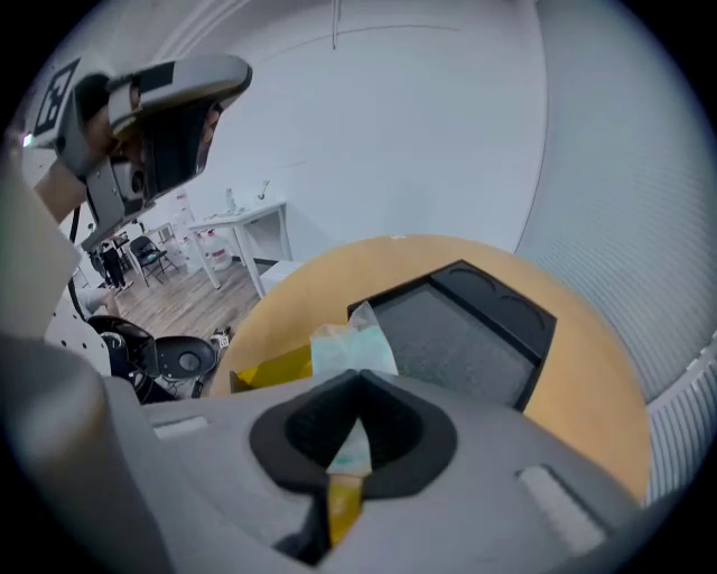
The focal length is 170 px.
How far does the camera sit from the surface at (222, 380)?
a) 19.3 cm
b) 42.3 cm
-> a
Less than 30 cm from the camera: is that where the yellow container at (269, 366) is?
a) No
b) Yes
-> b
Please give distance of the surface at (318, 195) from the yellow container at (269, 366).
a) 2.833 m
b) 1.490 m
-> b
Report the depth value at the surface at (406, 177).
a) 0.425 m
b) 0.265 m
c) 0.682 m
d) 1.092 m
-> d
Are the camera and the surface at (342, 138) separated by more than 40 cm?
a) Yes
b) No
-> a
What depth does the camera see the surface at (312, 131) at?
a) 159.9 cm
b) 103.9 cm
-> b
